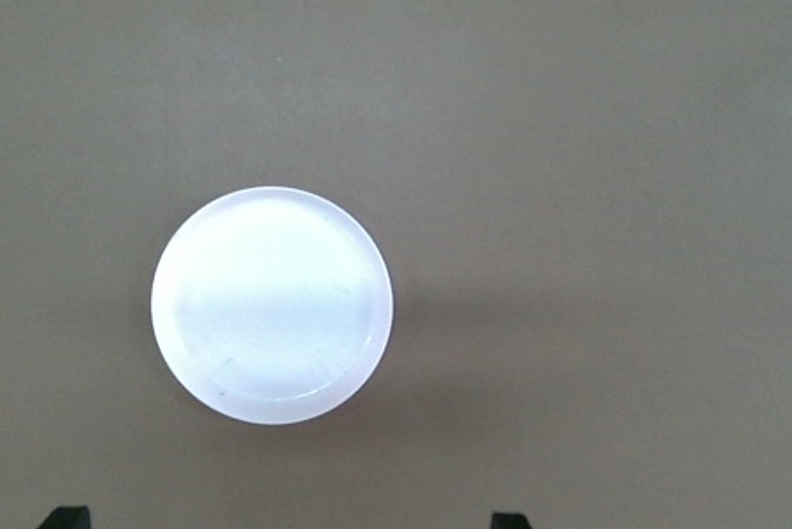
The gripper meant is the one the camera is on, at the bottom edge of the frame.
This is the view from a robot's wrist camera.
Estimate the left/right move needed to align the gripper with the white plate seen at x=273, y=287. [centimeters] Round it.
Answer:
Estimate: 4 centimeters left.
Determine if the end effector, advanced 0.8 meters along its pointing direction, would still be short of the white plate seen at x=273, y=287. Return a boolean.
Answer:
false
